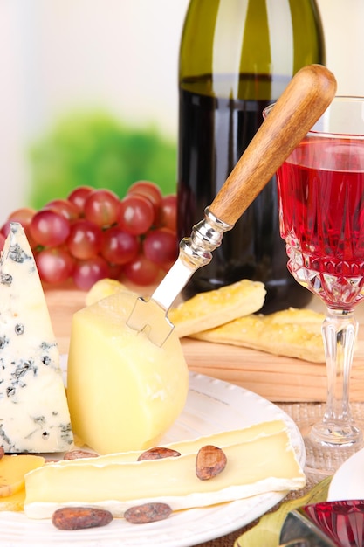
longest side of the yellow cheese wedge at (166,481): 106 millimetres
